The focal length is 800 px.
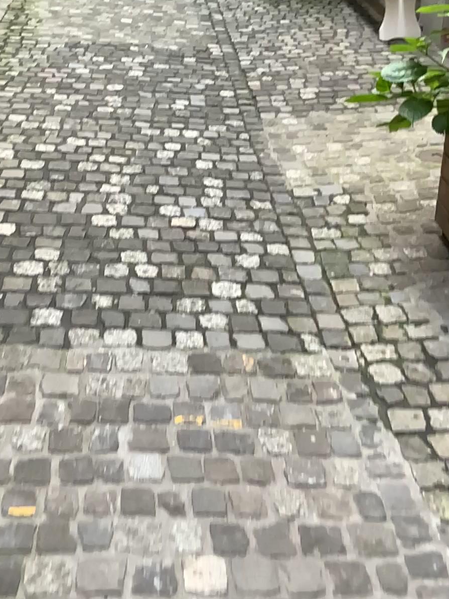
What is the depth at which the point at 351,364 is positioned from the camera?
2.48 meters

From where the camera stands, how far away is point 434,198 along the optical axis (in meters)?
3.14

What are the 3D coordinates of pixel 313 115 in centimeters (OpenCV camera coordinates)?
(50, -102, 440)

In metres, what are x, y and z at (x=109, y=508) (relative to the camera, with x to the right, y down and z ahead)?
(-0.26, 0.47, 1.86)

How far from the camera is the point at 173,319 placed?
2608 mm

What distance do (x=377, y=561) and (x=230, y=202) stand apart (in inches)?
74.5

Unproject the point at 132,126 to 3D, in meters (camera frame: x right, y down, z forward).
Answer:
(-0.48, -0.90, 4.11)

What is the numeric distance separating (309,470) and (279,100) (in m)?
3.00

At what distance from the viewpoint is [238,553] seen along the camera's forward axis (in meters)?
1.80

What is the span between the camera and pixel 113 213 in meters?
3.24

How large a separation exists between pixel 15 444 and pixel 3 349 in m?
0.43

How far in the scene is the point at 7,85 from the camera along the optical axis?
4.56 metres

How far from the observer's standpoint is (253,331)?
260 cm

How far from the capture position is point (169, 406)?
2.21 meters

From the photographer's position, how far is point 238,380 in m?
2.36
